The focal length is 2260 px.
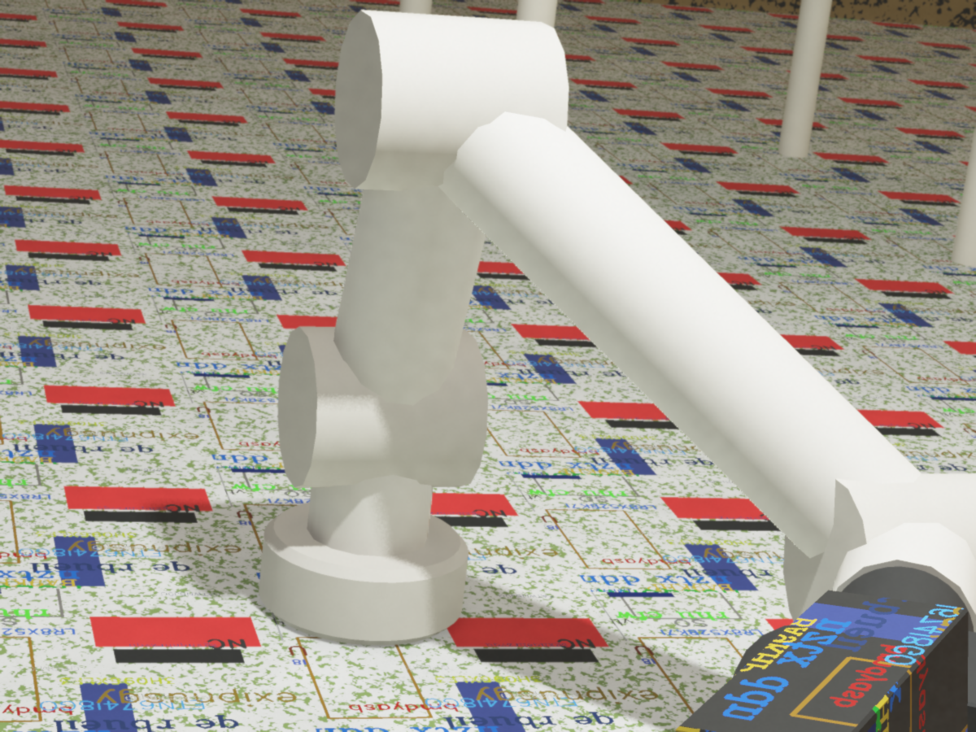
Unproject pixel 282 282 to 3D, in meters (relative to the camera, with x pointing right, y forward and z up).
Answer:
(-0.137, 1.503, 0.056)

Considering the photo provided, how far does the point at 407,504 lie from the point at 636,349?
162 mm

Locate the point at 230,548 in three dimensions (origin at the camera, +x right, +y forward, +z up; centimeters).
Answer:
(-12.0, 105.3, -8.5)

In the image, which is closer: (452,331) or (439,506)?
(452,331)

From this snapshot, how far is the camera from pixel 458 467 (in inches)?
37.99

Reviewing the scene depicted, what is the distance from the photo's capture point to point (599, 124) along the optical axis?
2.172 m

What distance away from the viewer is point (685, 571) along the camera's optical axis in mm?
1090

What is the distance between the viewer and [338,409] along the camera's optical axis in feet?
3.075

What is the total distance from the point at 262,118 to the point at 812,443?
1.250 metres

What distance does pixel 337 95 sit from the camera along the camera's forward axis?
909 millimetres

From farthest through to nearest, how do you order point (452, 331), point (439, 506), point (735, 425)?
1. point (439, 506)
2. point (452, 331)
3. point (735, 425)

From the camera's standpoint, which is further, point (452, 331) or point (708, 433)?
point (452, 331)

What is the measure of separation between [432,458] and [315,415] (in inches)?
2.20

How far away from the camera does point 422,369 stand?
36.91 inches

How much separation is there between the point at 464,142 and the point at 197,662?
0.803 ft

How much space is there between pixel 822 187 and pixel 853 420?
3.897 ft

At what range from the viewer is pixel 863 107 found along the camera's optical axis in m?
2.442

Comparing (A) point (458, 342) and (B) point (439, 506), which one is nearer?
(A) point (458, 342)

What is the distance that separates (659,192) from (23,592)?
1023 mm

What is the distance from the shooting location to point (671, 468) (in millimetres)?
1232

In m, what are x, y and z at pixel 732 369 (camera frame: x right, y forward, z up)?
(0.091, 0.842, -0.001)

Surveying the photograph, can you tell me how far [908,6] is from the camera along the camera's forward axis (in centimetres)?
315.5

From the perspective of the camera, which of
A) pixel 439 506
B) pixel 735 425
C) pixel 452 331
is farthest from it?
pixel 439 506
